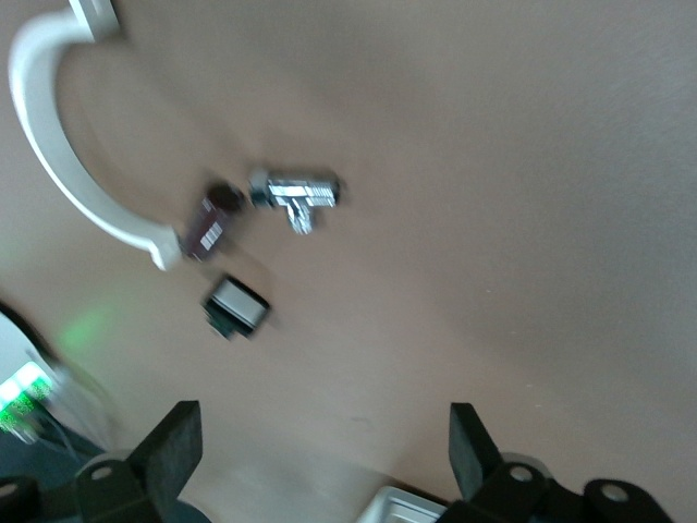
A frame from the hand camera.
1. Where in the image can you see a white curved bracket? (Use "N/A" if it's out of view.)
(x=68, y=163)
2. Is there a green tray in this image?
No
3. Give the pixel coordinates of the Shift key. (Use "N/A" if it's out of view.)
N/A
